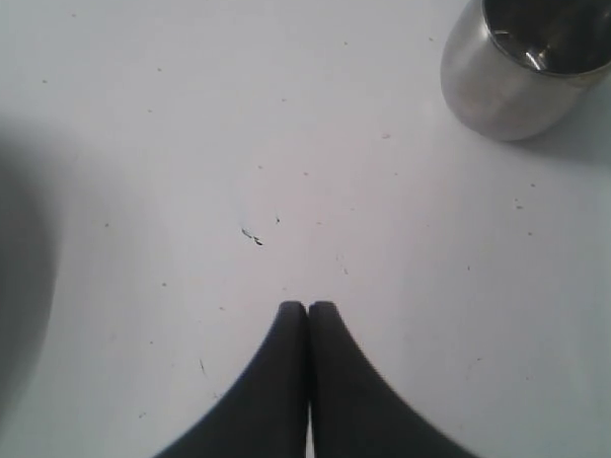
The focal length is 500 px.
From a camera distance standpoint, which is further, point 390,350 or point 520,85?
point 390,350

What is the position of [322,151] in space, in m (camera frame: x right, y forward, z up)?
(0.010, 0.278, 0.044)

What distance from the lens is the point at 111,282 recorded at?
26.1 cm

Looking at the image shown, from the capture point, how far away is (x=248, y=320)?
10.06 inches

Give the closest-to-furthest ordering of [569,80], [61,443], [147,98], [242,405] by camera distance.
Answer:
[242,405]
[569,80]
[61,443]
[147,98]

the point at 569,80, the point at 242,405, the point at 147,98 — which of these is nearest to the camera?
the point at 242,405

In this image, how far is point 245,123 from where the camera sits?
0.283m

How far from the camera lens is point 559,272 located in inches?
10.20

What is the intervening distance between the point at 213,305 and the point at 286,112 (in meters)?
0.115

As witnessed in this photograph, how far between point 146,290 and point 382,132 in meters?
0.154

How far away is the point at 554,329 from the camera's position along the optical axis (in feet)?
0.827

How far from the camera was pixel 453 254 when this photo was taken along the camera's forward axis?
262mm

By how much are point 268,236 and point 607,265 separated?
0.572 ft

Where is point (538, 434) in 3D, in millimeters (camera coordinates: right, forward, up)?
(108, 240, -95)

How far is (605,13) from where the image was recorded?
216mm

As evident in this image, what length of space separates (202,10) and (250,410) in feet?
0.937

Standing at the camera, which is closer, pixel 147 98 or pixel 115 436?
pixel 115 436

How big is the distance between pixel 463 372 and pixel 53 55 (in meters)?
0.291

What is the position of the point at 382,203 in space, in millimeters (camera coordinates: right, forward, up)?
(42, 270, 14)

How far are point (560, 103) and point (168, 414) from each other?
0.757 ft

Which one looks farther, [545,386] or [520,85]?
[545,386]

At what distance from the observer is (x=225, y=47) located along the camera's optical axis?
0.296m

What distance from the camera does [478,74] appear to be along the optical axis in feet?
0.747
